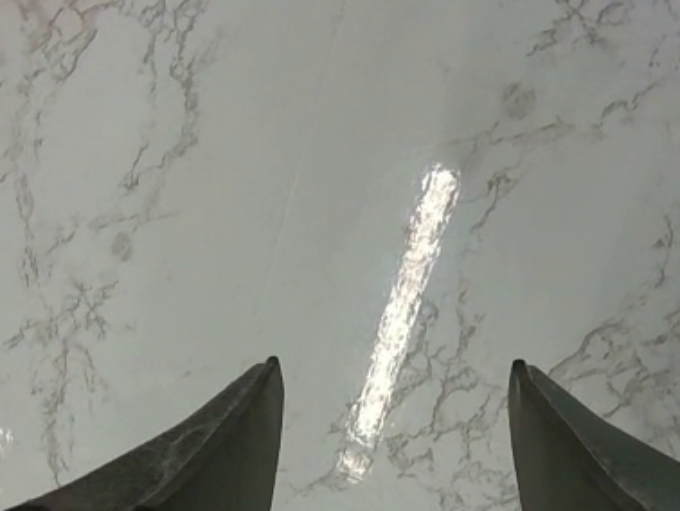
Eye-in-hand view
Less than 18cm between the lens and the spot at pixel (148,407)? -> no
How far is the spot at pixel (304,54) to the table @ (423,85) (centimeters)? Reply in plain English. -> distance from the spot at pixel (304,54) to the table @ (423,85) is roughly 5.4cm
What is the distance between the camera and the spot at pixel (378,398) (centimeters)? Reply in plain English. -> In this image, the depth of the spot at pixel (378,398) is roughly 28.2cm.
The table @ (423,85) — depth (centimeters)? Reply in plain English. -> In camera coordinates, the table @ (423,85) has a depth of 27.0cm.
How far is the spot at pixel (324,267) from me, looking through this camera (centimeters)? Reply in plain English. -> By my estimate, the spot at pixel (324,267) is 29.1cm from the camera.
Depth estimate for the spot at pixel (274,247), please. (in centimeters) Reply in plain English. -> Along the camera's viewing axis, the spot at pixel (274,247) is 30.1cm out.
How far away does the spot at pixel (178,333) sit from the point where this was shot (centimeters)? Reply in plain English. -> Looking through the camera, the spot at pixel (178,333) is about 32.6cm away.
